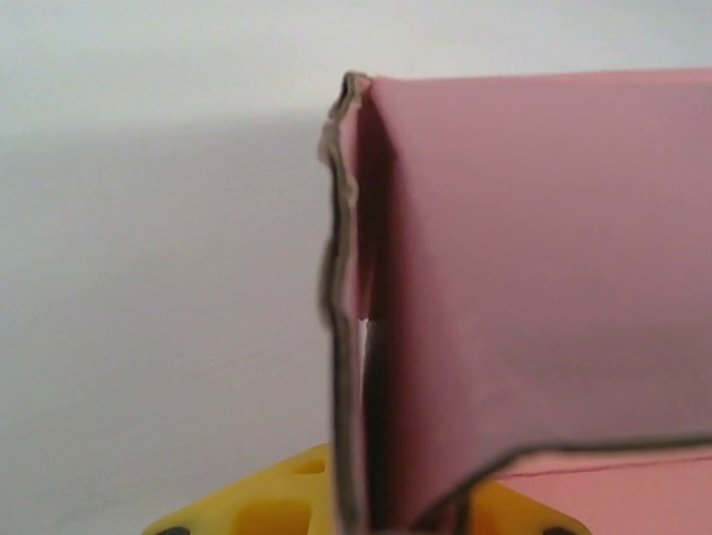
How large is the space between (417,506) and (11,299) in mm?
162

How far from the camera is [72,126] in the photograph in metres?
0.20

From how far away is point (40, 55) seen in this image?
21.4cm

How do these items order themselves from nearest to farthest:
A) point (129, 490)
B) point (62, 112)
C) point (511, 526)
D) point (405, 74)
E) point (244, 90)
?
point (511, 526)
point (129, 490)
point (62, 112)
point (244, 90)
point (405, 74)

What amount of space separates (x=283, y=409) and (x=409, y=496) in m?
0.12

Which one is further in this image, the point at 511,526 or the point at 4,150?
the point at 4,150

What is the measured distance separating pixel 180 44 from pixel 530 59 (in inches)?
8.07

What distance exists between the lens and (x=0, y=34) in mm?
212

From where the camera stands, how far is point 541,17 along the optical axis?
1.123 ft

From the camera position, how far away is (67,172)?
0.643 ft

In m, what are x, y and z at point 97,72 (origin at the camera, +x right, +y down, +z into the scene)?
(-0.111, -0.083, 0.219)

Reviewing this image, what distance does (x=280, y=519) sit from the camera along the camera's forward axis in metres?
0.07

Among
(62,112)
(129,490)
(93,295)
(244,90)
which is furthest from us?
(244,90)

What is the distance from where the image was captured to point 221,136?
0.23m

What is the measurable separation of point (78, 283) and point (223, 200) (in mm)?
64

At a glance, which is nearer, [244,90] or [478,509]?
[478,509]

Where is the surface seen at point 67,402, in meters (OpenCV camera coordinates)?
(-0.094, 0.044, 0.163)

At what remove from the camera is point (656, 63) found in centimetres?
36.0

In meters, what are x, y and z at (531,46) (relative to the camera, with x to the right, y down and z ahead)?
(0.109, -0.137, 0.325)

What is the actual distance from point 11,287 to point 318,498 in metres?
0.15

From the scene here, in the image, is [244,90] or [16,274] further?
[244,90]

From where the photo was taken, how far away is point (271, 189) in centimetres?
22.1

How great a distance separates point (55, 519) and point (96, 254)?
89 millimetres
